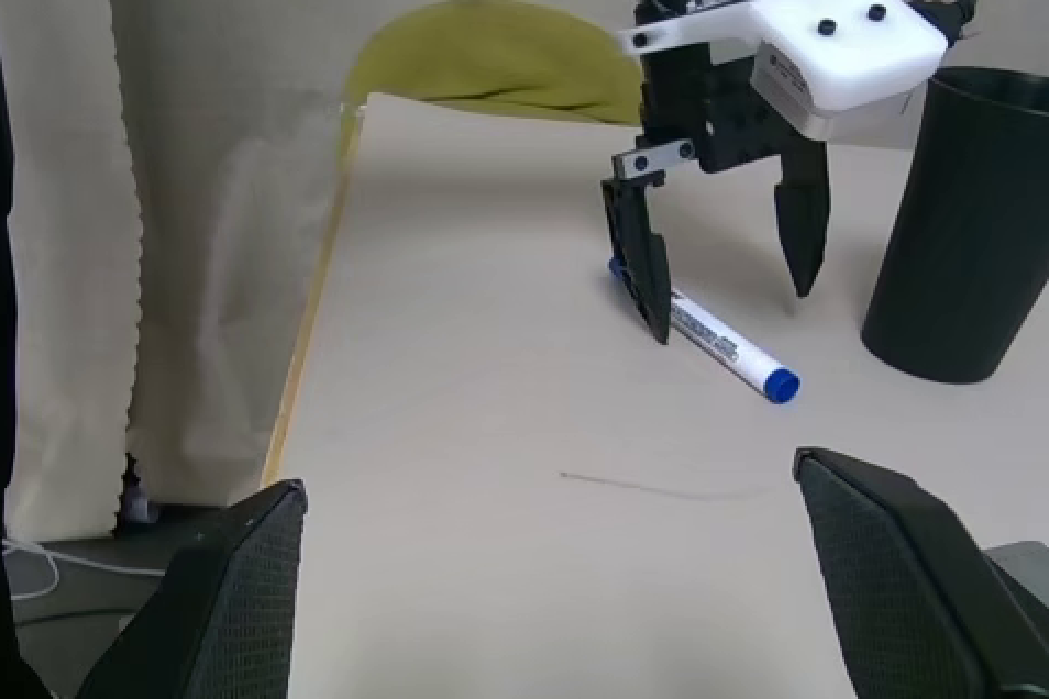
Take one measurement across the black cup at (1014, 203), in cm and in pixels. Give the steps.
Physical size ≈ 12.6 cm
Endpoints: (966, 382), (1048, 81)
Size in the image = √((1048 − 966)² + (382 − 81)²) = 312 px
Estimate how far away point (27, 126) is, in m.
0.886
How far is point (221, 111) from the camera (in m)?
0.968
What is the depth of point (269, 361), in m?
1.128
